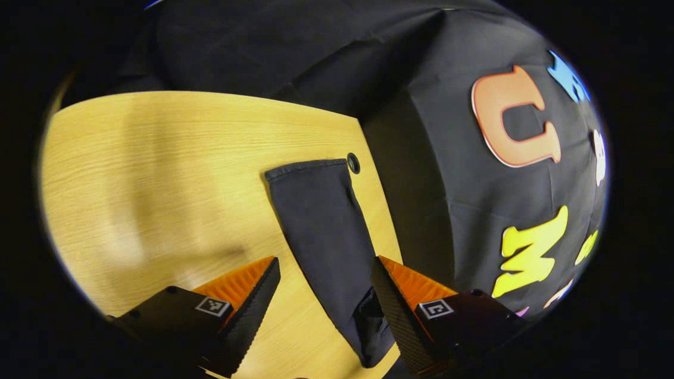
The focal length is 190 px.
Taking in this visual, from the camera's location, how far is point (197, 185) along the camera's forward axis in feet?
0.542

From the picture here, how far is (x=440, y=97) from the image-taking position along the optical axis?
0.389 meters

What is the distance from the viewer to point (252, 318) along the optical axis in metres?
0.071

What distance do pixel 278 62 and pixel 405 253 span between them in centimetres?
87.3

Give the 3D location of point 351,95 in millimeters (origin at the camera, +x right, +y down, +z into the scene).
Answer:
(47, -331, 517)

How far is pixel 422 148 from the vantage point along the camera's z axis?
467 mm

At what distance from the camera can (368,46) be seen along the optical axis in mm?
386

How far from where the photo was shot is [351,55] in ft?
1.395

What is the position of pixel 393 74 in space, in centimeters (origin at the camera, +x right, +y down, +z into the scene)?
(16.0, -36.2, 41.7)

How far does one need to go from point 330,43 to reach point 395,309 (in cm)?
65.3

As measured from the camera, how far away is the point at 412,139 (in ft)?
1.558

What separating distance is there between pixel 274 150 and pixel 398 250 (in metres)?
0.548

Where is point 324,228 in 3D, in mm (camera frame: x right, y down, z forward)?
(-20, 75, 308)

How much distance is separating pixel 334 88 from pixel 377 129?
0.702ft

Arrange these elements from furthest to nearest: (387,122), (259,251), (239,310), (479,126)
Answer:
1. (387,122)
2. (479,126)
3. (259,251)
4. (239,310)

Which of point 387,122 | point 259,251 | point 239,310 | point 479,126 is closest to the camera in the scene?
point 239,310

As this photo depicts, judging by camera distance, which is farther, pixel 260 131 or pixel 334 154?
pixel 334 154

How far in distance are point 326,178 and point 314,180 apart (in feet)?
0.118

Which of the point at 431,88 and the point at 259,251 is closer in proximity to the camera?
the point at 259,251

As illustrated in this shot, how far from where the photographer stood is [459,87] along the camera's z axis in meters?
0.348

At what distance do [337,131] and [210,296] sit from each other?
1.538ft

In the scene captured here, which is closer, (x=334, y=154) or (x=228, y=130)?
(x=228, y=130)

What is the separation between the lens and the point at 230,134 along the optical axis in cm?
21.4
